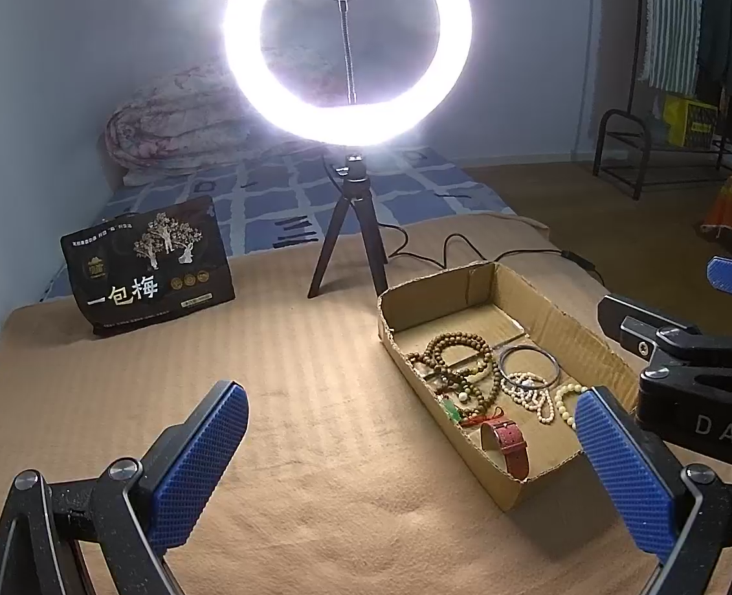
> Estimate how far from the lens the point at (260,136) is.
About 1.085m.
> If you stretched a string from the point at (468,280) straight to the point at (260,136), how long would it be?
About 0.879m.
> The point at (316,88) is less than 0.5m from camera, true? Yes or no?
Yes.
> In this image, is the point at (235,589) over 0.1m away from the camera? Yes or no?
Yes.
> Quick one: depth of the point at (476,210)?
About 0.760m.
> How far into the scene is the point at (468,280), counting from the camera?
About 0.476m.
